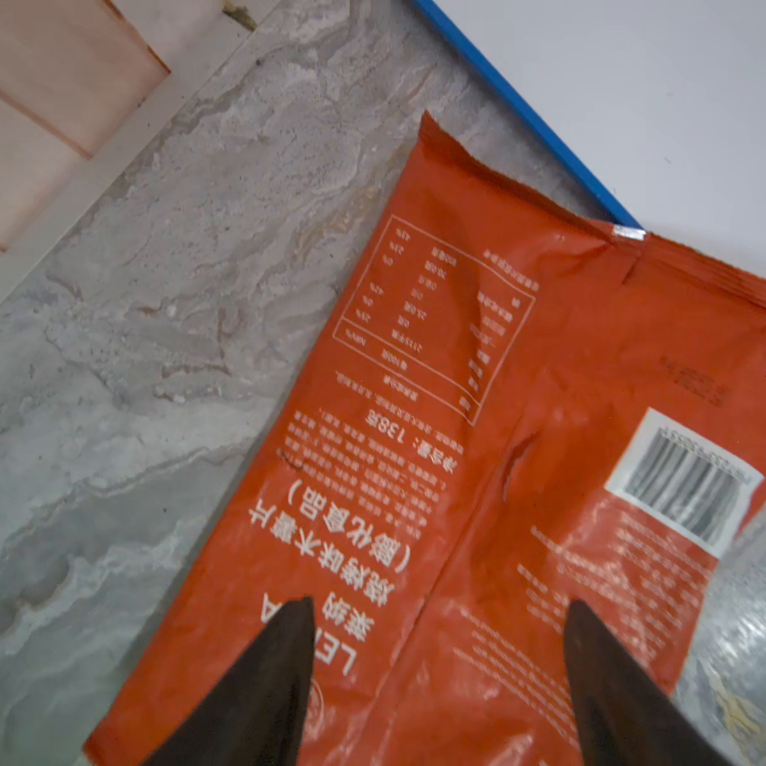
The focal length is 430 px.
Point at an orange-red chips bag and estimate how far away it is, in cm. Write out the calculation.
Location: (562, 397)
Opposite edges: (270, 431), (685, 655)
Size in pixels = √((685 - 270)² + (655 - 431)²) = 472 px
Physical size ≈ 18.4 cm
Depth = focal length × physical size / size in pixels = 430 × 18.4 / 472 = 16.8 cm
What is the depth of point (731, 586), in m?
0.178
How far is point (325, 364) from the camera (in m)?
0.187
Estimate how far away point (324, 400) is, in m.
0.186
